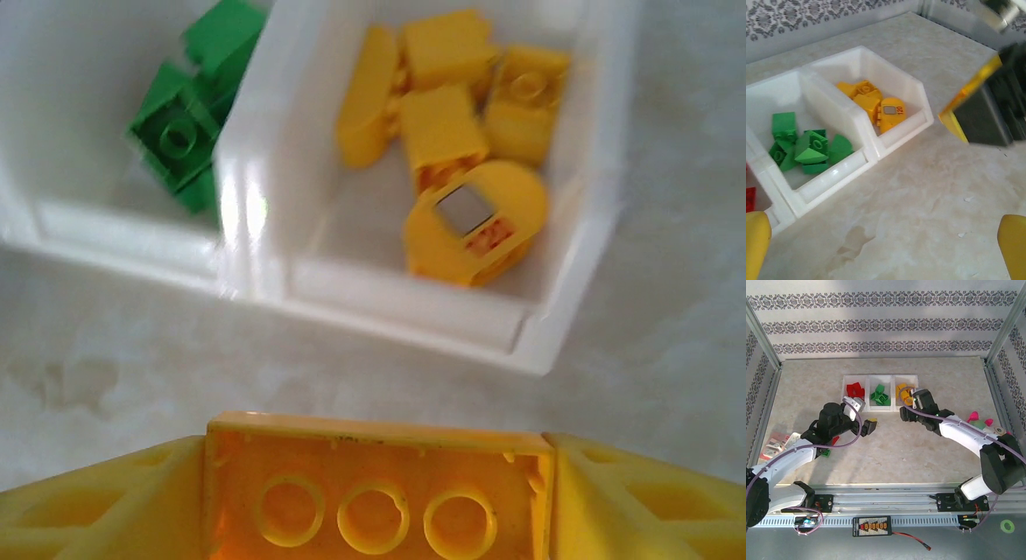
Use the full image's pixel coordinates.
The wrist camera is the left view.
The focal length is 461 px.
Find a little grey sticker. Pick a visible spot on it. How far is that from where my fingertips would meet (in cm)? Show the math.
Where the fingertips would meet: pixel (376, 458), depth ≈ 9.3 cm
Little grey sticker: pixel (464, 212), depth ≈ 18.7 cm
Ahead = object depth - fingertip depth = 18.7 - 9.3 = 9.4 cm
Right of the fingertips ≈ 3.7 cm
Down from the fingertips ≈ -6.5 cm
Distance = √(ahead² + right² + down²) = √(9.4² + 3.7² + (-6.5)²) = 12.0 cm
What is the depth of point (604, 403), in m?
0.191
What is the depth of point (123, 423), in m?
0.211
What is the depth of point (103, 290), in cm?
23.4
